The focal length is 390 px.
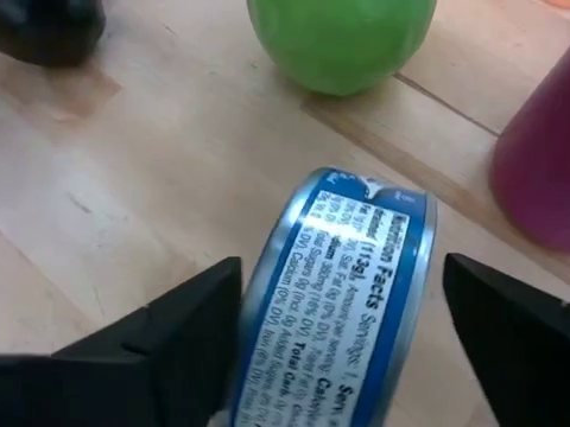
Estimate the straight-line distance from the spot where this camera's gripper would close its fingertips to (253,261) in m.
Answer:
0.07

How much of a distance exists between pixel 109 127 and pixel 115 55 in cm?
4.5

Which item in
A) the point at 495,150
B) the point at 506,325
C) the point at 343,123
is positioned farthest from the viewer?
the point at 343,123

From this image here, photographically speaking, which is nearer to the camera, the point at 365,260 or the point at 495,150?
the point at 365,260

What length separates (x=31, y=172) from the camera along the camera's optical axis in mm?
192

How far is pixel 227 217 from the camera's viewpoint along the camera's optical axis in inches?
6.87

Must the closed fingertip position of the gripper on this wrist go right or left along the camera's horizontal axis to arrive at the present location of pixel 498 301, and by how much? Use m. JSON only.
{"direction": "right", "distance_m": 0.025}

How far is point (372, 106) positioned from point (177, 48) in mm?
109

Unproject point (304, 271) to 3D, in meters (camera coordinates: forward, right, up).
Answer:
(0.077, 0.004, -0.011)

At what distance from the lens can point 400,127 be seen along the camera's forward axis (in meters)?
0.18

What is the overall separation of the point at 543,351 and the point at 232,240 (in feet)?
0.42

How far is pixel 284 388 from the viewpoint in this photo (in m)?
0.07

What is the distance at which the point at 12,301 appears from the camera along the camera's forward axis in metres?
0.17

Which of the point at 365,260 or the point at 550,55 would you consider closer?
the point at 365,260

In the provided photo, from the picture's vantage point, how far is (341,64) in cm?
15.0

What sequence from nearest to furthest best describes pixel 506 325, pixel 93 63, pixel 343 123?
pixel 506 325 → pixel 343 123 → pixel 93 63

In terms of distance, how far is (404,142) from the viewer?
0.18 meters

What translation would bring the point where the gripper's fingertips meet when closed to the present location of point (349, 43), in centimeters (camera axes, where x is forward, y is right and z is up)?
(3.3, 0.5, 8.1)

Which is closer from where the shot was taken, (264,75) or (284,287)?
(284,287)

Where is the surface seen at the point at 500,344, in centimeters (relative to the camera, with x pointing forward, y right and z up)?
(7.7, 4.5, -2.7)

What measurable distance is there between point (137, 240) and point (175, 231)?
1.7 centimetres

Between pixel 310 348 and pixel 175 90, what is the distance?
0.17m

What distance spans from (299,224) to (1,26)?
0.18 m

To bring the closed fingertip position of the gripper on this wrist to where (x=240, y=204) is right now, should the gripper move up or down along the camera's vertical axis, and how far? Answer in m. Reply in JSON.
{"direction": "up", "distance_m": 0.022}

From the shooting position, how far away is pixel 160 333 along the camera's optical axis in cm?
6.5

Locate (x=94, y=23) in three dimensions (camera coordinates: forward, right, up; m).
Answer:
(0.196, -0.094, 0.094)

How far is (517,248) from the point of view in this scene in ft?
0.51
